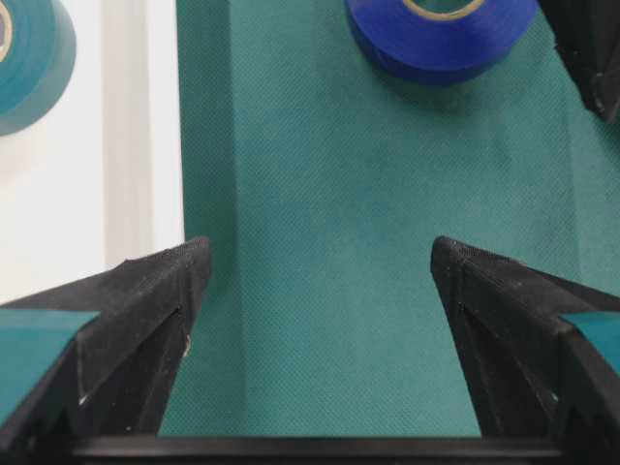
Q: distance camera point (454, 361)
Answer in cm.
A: 23.1
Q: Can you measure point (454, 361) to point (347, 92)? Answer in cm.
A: 11.2
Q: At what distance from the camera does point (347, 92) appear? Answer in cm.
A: 24.5
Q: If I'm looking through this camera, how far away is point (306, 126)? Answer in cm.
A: 24.5
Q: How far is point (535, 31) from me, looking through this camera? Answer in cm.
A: 24.4
